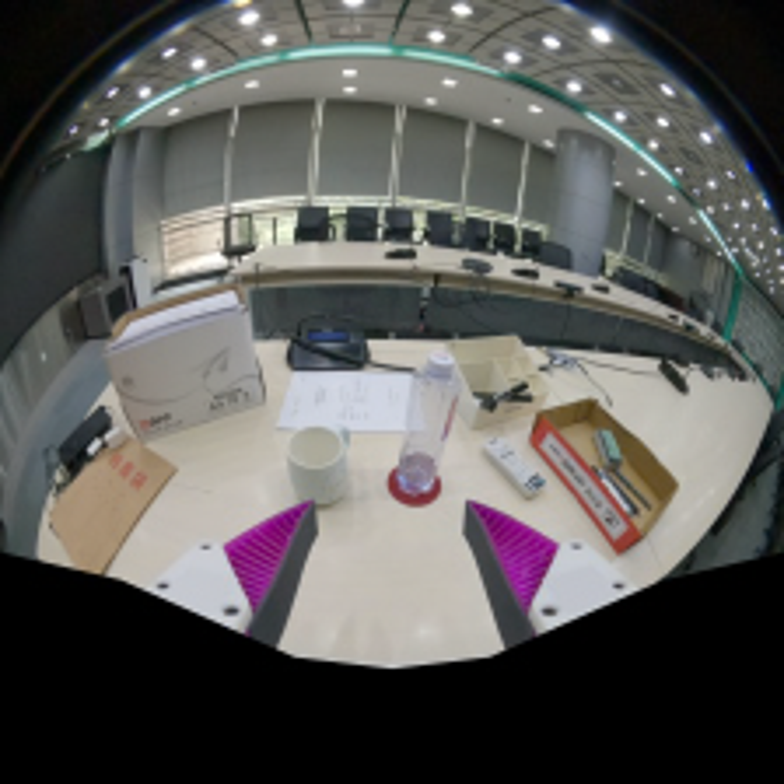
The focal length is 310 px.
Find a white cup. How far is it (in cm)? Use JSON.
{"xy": [327, 470], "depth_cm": 39.0}
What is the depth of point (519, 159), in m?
4.283
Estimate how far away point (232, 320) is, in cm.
48.1
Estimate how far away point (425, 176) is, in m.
4.284
